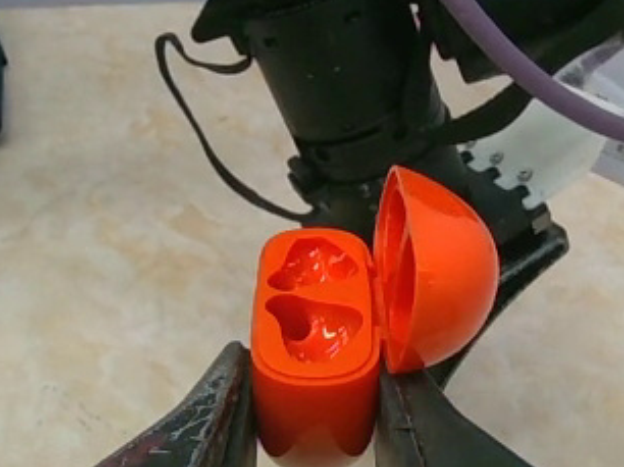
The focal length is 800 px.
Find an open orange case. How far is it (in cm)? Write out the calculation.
Pixel: (306, 349)
Opposite edges: (255, 409), (458, 199)
Size in pixels = sqrt((458 - 255)**2 + (409 - 199)**2) = 292 px
Physical size ~ 4.7 cm
Distance from the camera = focal length * physical size / size in pixels = 800 * 4.7 / 292 = 12.9 cm
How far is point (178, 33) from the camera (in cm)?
69.5
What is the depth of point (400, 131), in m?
0.273
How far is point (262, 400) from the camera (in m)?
0.123
